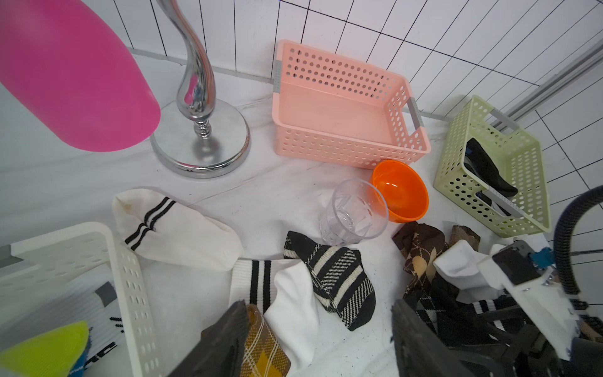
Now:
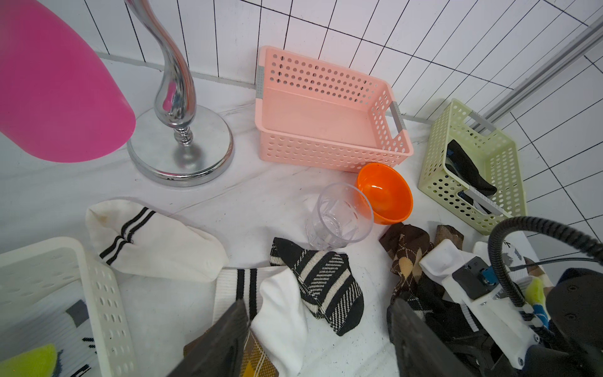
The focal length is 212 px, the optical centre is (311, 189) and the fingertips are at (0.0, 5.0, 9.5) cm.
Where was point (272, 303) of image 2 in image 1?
[285, 295]
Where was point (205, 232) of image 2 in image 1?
[222, 223]
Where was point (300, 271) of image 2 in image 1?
[313, 265]
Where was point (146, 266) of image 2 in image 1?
[167, 253]
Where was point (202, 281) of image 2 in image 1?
[219, 270]
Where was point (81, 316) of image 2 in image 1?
[108, 296]
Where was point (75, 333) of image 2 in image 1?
[103, 312]
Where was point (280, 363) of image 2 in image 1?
[292, 353]
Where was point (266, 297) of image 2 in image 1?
[280, 288]
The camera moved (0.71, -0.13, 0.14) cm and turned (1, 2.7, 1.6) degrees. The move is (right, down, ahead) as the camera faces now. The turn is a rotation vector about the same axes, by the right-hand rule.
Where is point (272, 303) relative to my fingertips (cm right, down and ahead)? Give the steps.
In image 1: (285, 295)
Lens distortion: small
Corrected for the turn = (285, 295) rotated by (-1, -2.7, -1.6) degrees = (278, 301)
Shift in x = 278 − 272 = 6 px, too small to triangulate
Estimated depth ≈ 24.7 cm
Right of the camera ≈ -4.6 cm
Down from the camera ≈ 12.5 cm
From the fingertips = (right, down, depth) − fingertips = (-4.6, 12.5, 24.7) − (0.0, 5.0, 9.5) = (-4.6, 7.5, 15.2) cm
Between the fingers? no
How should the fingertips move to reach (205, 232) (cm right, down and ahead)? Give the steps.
In image 1: (222, 223)
Lens distortion: small
Corrected for the turn = (222, 223) rotated by (-1, -2.7, -1.6) degrees = (211, 230)
Shift in x = 211 − 205 = 6 px, too small to triangulate
Estimated depth ≈ 29.0 cm
Right of the camera ≈ -14.5 cm
Down from the camera ≈ 5.6 cm
From the fingertips = (right, down, depth) − fingertips = (-14.5, 5.6, 29.0) − (0.0, 5.0, 9.5) = (-14.5, 0.6, 19.5) cm
Between the fingers? no
